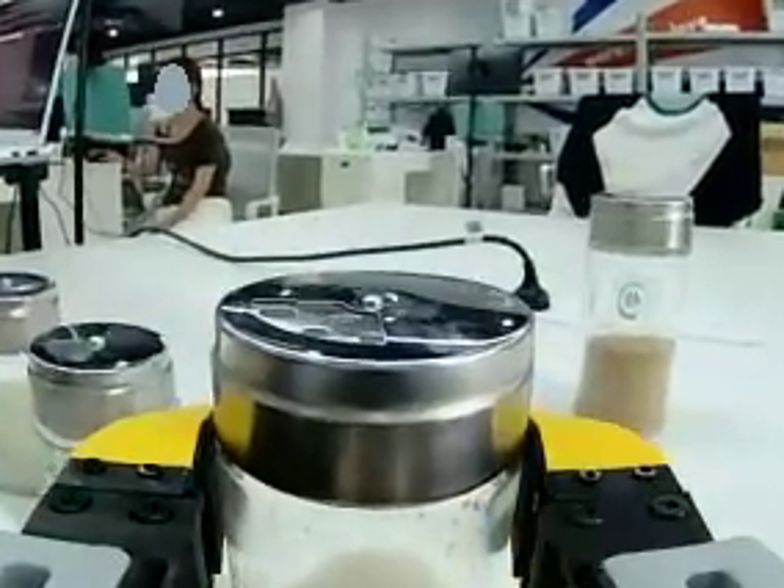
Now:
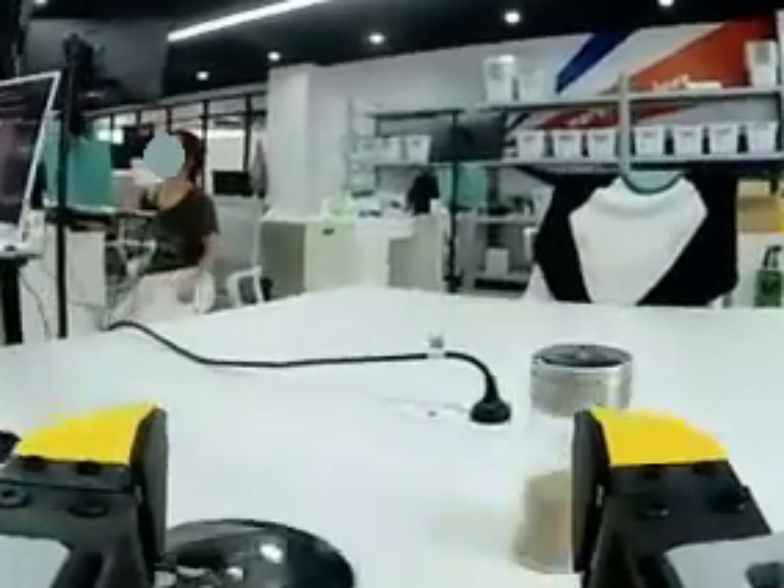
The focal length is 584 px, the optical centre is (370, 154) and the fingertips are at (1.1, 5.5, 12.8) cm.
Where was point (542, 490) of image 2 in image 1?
[612, 344]
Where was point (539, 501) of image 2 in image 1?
[609, 355]
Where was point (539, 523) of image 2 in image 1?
[606, 377]
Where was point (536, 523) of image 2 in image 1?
[603, 380]
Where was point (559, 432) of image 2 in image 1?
[614, 301]
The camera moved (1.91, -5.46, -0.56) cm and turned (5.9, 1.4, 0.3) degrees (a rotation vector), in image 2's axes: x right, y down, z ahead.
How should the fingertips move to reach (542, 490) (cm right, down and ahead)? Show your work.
In image 1: (612, 344)
Lens distortion: too large to triangulate
Estimated depth ~ 25.5 cm
Right of the camera ~ 8.9 cm
Down from the camera ~ 17.3 cm
From the fingertips = (right, down, depth) - fingertips = (8.9, 17.3, 25.5) - (1.1, 5.5, 12.8) = (7.8, 11.8, 12.7) cm
Between the fingers? no
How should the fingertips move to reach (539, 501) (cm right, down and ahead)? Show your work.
In image 1: (609, 355)
Lens distortion: too large to triangulate
Estimated depth ~ 25.5 cm
Right of the camera ~ 8.8 cm
Down from the camera ~ 18.0 cm
From the fingertips = (right, down, depth) - fingertips = (8.8, 18.0, 25.5) - (1.1, 5.5, 12.8) = (7.7, 12.5, 12.7) cm
Between the fingers? no
